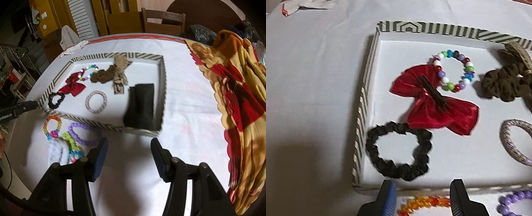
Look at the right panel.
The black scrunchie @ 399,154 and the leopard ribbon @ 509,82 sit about 16.4 centimeters from each other.
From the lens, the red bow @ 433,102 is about 22.0 centimeters away.
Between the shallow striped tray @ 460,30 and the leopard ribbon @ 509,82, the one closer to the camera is the leopard ribbon.
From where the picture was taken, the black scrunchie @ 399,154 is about 20.5 centimeters away.
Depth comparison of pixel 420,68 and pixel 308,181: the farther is pixel 420,68.
